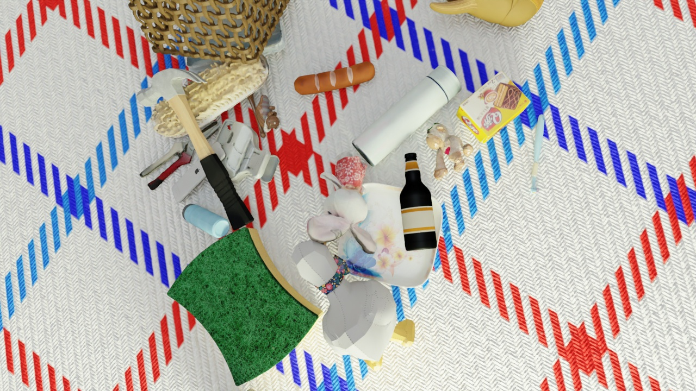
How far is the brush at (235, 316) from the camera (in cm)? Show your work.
Opposite edges: (200, 252), (284, 357)
Actual size across the view ≈ 25.8 cm
Apparent size = √((284 − 200)² + (357 − 252)²) = 134 px
Focal length ≈ 500 px
Distance from the camera = focal length × actual size / apparent size = 500 × 25.8 / 134 = 96.3 cm
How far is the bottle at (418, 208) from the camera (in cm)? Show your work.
Opposite edges: (411, 152), (422, 250)
Actual size across the view ≈ 18.3 cm
Apparent size = √((422 − 411)² + (250 − 152)²) = 99 px
Distance from the camera = focal length × actual size / apparent size = 500 × 18.3 / 99 = 92.4 cm
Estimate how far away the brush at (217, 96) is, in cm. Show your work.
Opposite edges: (155, 130), (265, 57)
Actual size across the view ≈ 26.0 cm
Apparent size = √((265 − 155)² + (130 − 57)²) = 132 px
Distance from the camera = focal length × actual size / apparent size = 500 × 26.0 / 132 = 98.5 cm
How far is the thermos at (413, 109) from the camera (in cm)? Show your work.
Opposite edges: (361, 155), (454, 74)
Actual size across the view ≈ 24.0 cm
Apparent size = √((454 − 361)² + (155 − 74)²) = 123 px
Distance from the camera = focal length × actual size / apparent size = 500 × 24.0 / 123 = 97.6 cm
